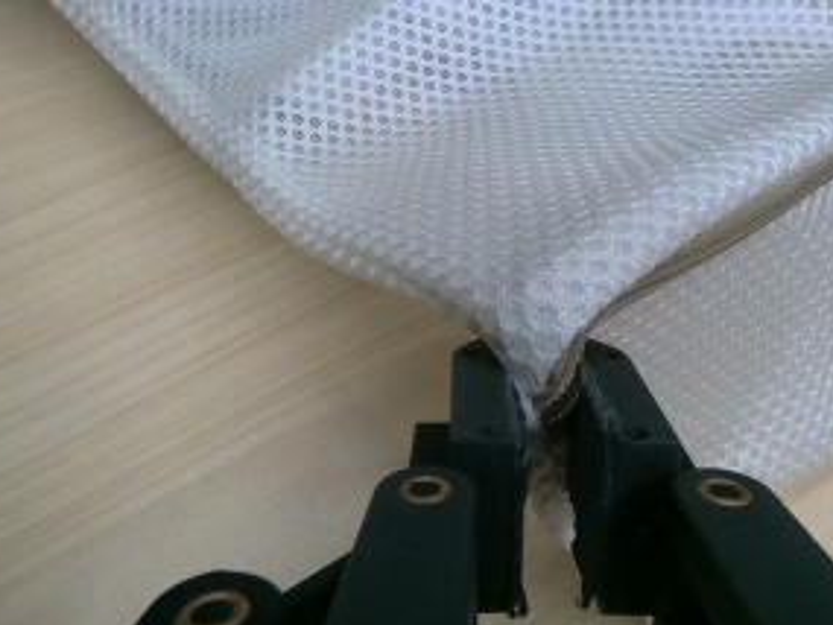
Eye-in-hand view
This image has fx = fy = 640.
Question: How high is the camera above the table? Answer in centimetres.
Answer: roughly 14.1cm

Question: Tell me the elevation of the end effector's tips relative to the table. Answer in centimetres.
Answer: roughly 4.2cm

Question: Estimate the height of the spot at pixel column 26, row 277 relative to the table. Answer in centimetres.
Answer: roughly 0.0cm

